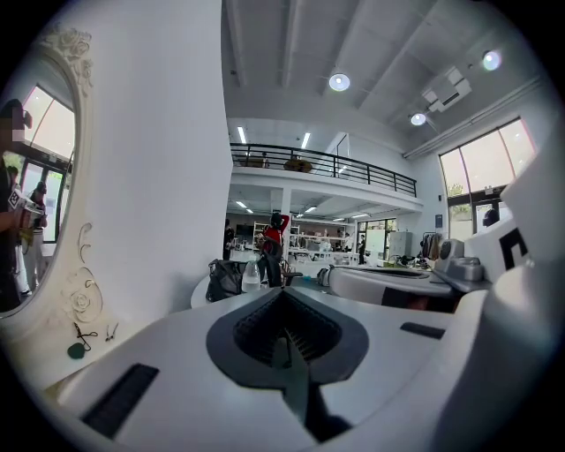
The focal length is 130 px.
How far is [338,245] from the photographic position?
3.764 metres

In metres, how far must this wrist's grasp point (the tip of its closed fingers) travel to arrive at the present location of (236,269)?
0.718

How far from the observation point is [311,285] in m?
2.952

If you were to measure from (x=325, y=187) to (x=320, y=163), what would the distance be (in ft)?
3.147

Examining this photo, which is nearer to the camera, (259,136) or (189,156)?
(189,156)

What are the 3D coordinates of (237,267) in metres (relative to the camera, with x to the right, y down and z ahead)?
(-0.263, 0.258, 0.751)

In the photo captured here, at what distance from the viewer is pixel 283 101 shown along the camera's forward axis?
326.0 centimetres

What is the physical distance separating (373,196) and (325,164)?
1.796m

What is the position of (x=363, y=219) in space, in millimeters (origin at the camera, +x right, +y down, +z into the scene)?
(4172, -225, 6154)

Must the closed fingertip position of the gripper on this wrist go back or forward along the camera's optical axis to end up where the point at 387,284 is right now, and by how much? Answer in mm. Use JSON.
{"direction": "back", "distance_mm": 45}

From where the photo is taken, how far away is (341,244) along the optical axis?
3730 mm

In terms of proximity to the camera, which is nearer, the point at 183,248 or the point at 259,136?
the point at 183,248

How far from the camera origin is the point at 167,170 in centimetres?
50.6

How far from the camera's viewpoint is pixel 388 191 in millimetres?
3570

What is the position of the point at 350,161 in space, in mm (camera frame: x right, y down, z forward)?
(2215, -1994, 3791)

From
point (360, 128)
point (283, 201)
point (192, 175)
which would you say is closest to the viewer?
point (192, 175)

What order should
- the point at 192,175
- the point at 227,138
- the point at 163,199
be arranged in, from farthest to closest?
the point at 227,138, the point at 192,175, the point at 163,199

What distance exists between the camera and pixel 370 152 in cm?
403.2

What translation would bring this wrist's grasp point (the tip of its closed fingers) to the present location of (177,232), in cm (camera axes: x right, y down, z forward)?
(-60.2, -0.2, 54.5)

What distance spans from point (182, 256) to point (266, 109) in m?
4.558

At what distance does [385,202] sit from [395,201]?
55.3cm

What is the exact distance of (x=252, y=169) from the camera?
3.093m

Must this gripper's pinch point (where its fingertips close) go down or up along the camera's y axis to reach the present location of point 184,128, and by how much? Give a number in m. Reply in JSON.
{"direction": "up", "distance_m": 0.585}

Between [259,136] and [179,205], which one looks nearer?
[179,205]

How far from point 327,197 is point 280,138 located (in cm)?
307.9

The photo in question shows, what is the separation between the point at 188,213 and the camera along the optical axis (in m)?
0.756

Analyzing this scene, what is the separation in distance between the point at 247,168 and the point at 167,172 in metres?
2.820
